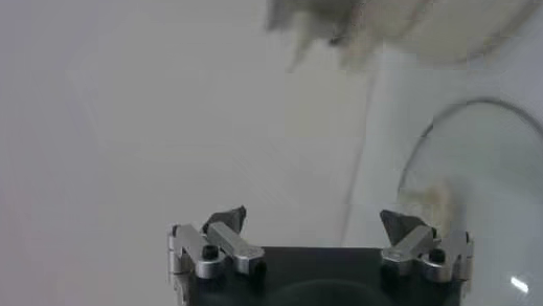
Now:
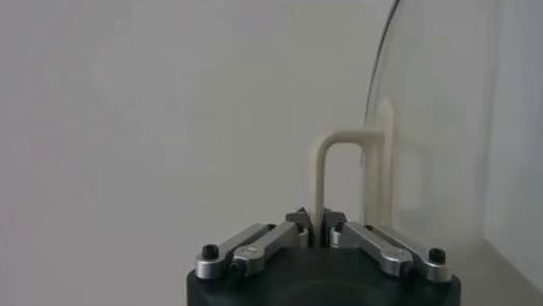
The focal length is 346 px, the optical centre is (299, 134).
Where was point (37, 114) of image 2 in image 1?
out of view
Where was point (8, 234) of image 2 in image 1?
out of view
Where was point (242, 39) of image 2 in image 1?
[119, 80]
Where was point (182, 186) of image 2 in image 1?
[54, 209]
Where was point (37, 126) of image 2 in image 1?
out of view
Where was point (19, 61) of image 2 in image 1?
out of view
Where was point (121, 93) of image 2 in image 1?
out of view
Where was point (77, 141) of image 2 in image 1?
out of view
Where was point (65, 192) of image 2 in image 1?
out of view
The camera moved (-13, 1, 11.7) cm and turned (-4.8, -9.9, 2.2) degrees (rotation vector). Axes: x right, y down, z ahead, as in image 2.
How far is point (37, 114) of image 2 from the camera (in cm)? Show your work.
Same point in image 1: out of view, so can't triangulate
Depth by eye ≈ 59.6 cm
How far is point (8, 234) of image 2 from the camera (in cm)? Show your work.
Same point in image 1: out of view, so can't triangulate
Depth by eye ≈ 61.4 cm
